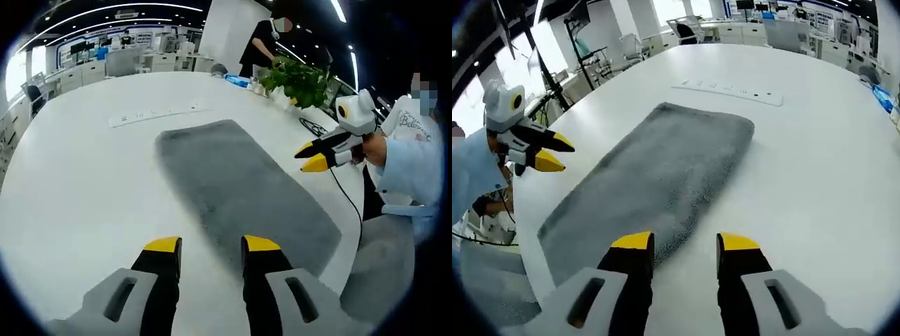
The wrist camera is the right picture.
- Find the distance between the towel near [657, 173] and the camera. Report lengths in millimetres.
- 218 millimetres.
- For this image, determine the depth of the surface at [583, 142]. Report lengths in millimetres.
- 350 millimetres.
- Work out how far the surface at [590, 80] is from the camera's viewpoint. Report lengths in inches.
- 61.0 inches.
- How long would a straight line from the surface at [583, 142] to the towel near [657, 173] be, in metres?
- 0.247 metres.
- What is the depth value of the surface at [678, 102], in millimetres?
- 350 millimetres.
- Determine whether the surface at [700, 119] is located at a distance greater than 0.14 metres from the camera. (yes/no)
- Yes.
